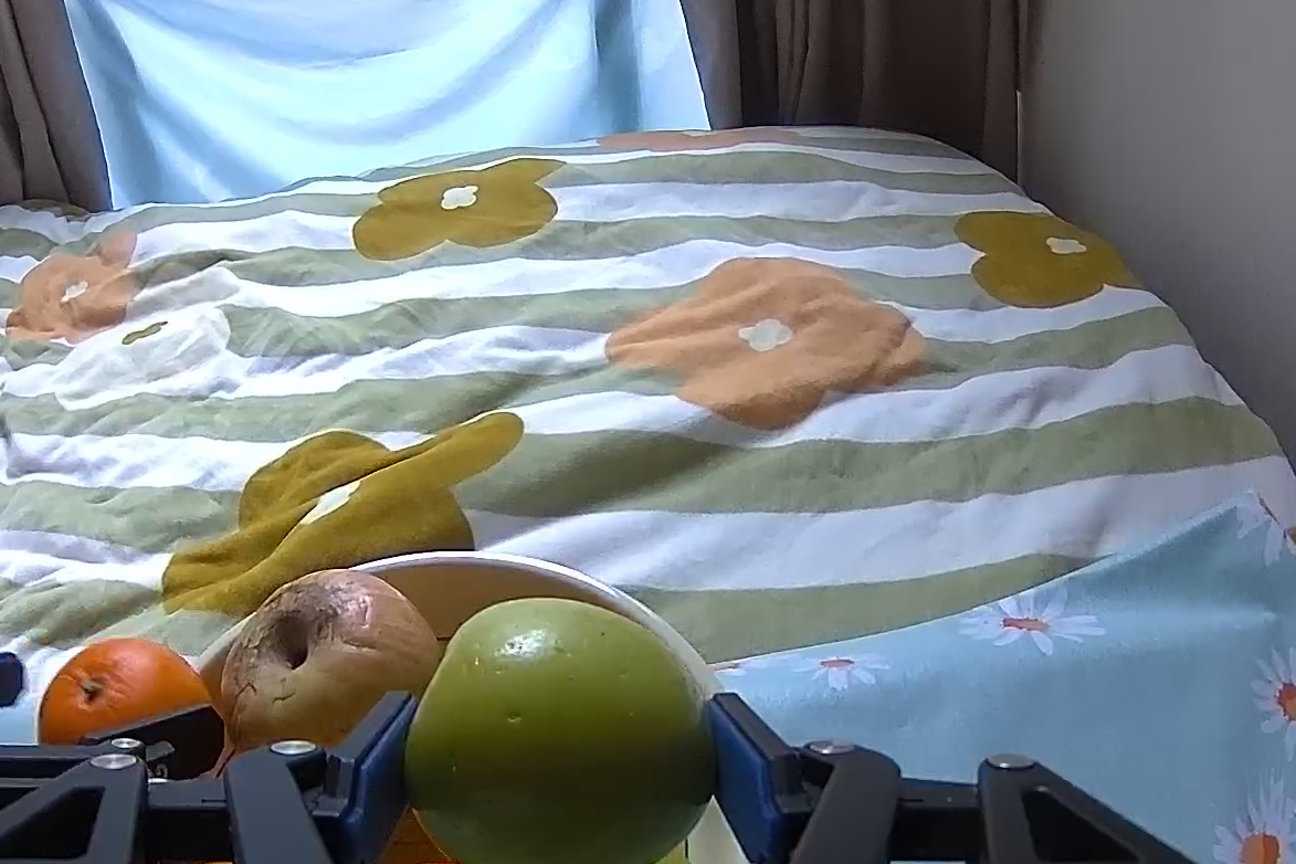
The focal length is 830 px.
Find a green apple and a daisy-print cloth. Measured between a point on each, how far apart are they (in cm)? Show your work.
Green apple: pixel (559, 759), depth ≈ 11.3 cm
Daisy-print cloth: pixel (1192, 680), depth ≈ 24.1 cm
Difference in the image plane ≈ 24.6 cm
Depth difference = 24.1 - 11.3 = 12.8 cm
Straight-line distance = √(difference in the image plane² + depth difference²) = √(24.6² + 12.8²) = 27.7 cm
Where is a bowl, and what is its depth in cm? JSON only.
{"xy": [449, 585], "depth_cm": 29.1}
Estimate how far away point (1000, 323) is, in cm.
70.8
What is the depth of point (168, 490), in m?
0.70
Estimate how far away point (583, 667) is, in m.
0.12
